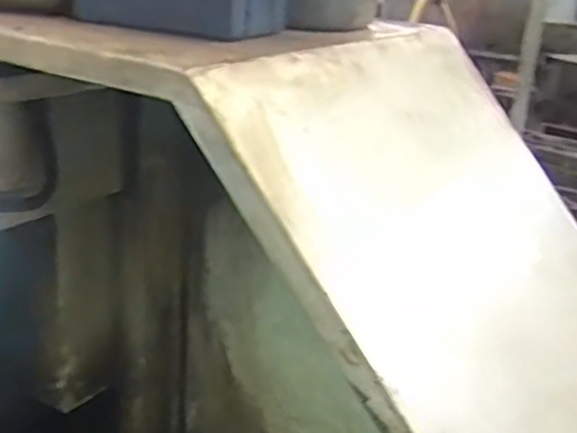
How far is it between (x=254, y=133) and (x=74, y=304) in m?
0.628

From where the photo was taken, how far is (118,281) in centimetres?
96.5

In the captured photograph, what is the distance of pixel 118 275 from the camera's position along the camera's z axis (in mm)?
960

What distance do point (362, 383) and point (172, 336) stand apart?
2.370 ft

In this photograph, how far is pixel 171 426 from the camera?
1.077m

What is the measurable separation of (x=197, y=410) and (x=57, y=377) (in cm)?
23.7

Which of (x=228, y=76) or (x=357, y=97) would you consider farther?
(x=357, y=97)

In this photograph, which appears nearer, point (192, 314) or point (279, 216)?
point (279, 216)

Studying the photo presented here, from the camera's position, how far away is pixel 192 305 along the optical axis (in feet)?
3.313

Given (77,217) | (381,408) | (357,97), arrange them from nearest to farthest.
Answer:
1. (381,408)
2. (357,97)
3. (77,217)

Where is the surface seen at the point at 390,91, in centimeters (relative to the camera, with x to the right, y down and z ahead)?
(7.8, -9.5, 51.2)

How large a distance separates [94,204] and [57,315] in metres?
0.156

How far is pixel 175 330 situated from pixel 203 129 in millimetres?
715

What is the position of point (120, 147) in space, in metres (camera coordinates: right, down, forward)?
(-0.217, -0.089, 0.867)

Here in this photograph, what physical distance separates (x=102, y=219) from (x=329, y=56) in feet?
1.761

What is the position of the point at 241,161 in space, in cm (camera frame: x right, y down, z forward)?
(-2.4, -2.9, 35.2)

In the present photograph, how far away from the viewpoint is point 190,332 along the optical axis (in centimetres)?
103.2

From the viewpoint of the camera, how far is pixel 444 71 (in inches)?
23.41

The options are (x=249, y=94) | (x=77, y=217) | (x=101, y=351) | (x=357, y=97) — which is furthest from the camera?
(x=101, y=351)

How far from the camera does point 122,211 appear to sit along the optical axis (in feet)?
3.008

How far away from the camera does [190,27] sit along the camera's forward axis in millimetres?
477

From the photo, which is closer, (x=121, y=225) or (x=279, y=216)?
(x=279, y=216)

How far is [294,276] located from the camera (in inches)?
13.80
